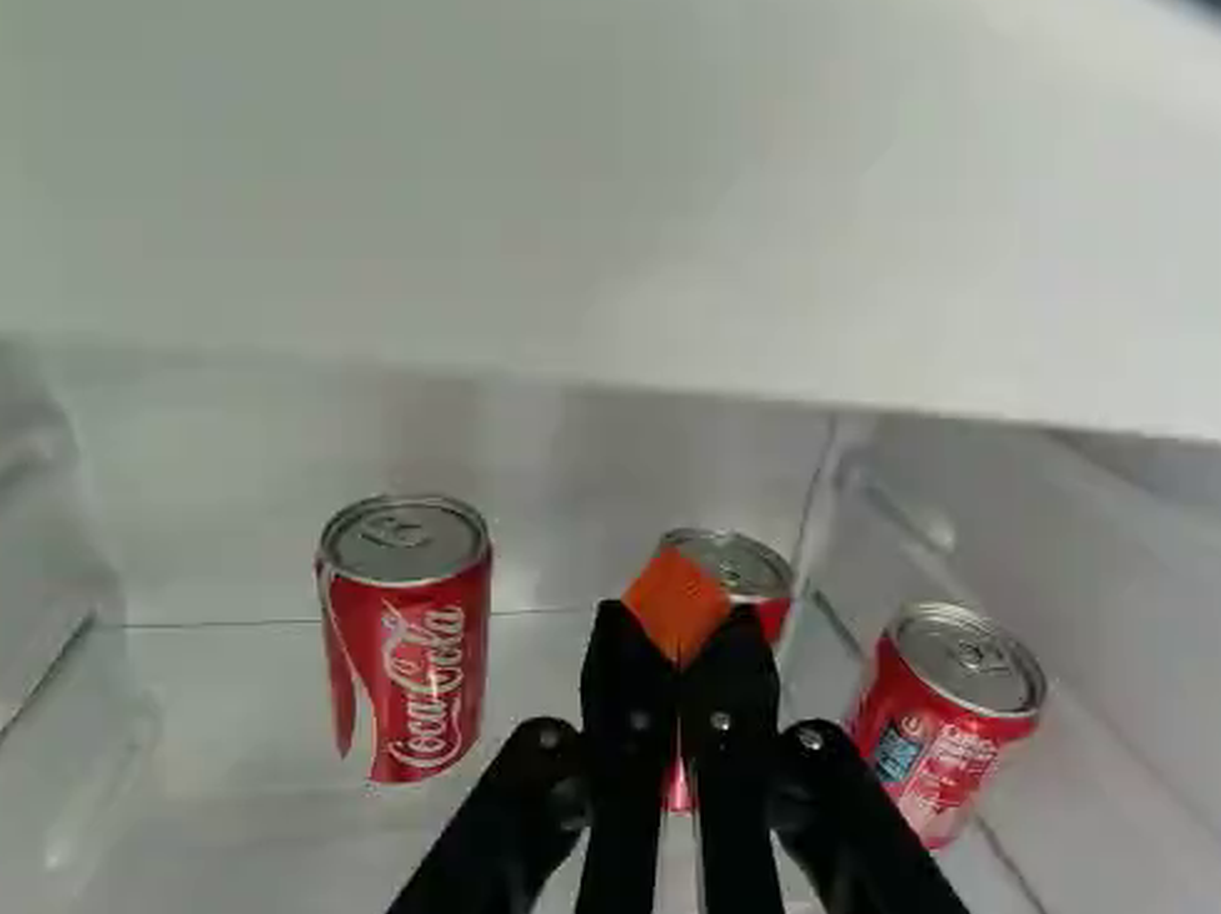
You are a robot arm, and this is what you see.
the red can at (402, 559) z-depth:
20cm
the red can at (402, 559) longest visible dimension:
11cm
